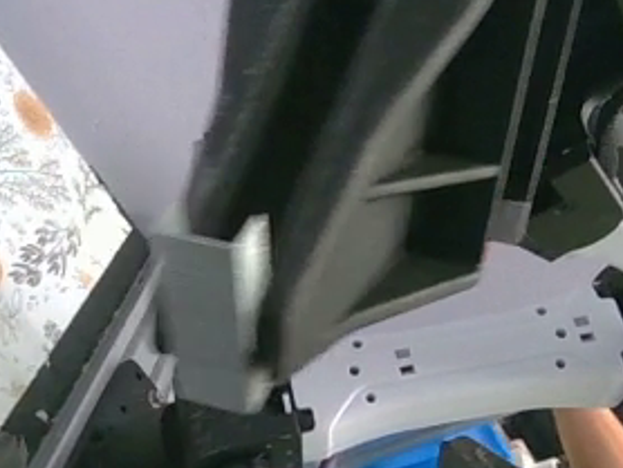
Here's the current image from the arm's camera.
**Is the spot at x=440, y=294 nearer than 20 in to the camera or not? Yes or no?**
Yes

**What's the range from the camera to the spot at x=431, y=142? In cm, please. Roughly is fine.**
18 cm

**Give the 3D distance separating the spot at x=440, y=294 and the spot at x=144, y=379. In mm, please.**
489 mm

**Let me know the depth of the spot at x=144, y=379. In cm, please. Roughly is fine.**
63 cm

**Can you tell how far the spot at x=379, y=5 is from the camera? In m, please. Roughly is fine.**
0.15 m

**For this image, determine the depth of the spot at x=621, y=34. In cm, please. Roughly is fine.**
28 cm

